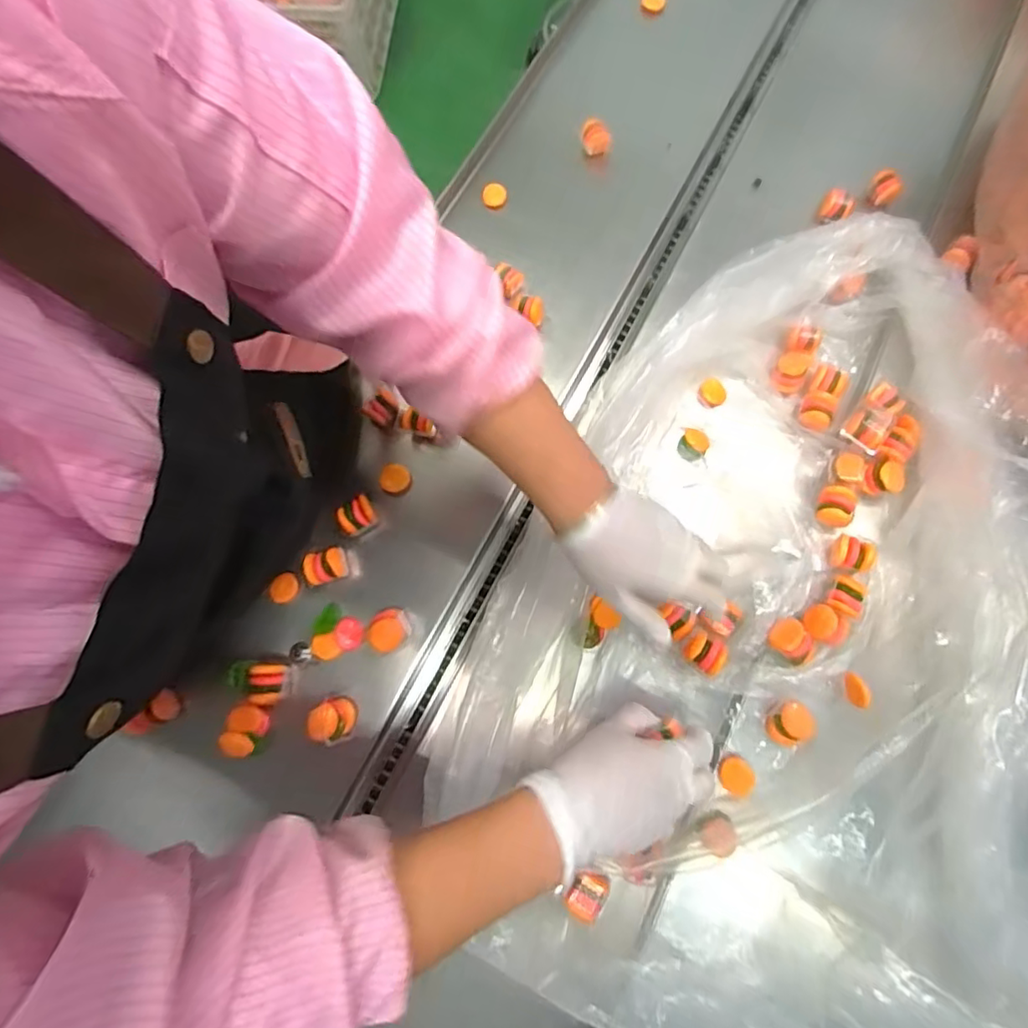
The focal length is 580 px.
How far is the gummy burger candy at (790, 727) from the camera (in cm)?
47.4
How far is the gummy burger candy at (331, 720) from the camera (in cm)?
49.6
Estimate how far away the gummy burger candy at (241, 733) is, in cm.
49.6
